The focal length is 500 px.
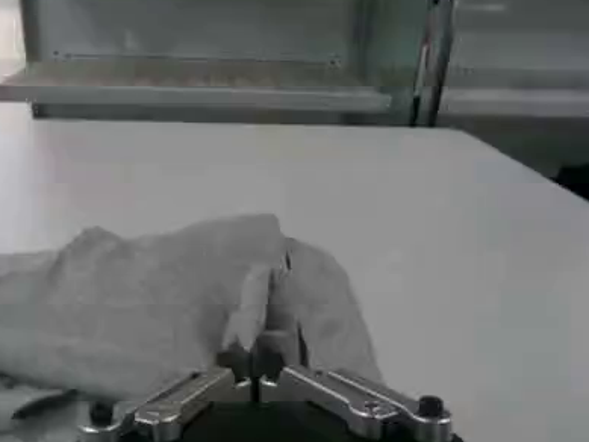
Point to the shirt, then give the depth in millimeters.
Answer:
[127,306], 249 millimeters

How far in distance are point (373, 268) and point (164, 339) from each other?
15.5cm

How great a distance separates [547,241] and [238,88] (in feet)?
2.906

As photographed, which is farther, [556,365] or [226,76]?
[226,76]

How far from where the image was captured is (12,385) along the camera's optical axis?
0.641 feet

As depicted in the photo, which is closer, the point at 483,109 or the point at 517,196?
the point at 517,196

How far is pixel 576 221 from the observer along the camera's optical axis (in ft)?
1.423

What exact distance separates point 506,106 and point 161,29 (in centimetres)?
92.6

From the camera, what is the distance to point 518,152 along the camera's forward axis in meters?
1.684

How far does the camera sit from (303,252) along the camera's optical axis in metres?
0.327

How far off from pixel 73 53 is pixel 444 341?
4.712ft

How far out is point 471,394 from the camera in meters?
0.233

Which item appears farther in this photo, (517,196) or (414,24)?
(414,24)

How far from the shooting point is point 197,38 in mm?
1434

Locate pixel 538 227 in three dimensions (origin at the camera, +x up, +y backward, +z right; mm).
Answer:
(-6, -418, 190)

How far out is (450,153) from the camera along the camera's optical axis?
0.592 meters

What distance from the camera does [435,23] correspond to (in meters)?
1.057

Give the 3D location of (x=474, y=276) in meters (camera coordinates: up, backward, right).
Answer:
(-0.036, -0.335, 0.114)
